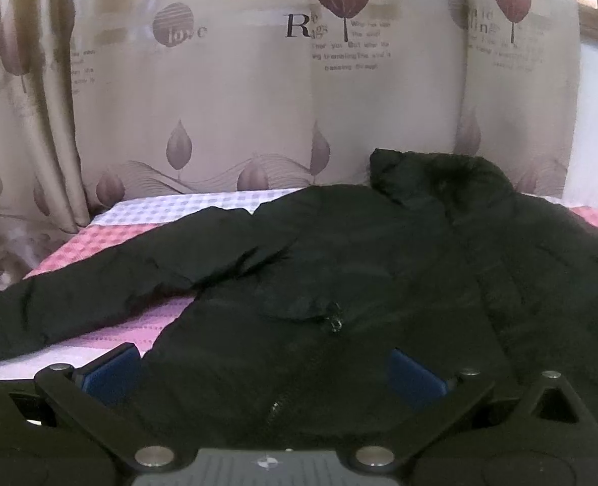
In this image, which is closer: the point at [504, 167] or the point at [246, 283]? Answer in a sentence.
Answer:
The point at [246, 283] is nearer.
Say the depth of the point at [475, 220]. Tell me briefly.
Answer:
About 48.2cm from the camera.
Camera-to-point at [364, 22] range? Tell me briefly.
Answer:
Estimated at 46.8cm.
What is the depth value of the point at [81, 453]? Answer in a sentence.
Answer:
I'd estimate 5.2cm.
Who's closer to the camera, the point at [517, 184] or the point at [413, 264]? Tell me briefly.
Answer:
The point at [413, 264].
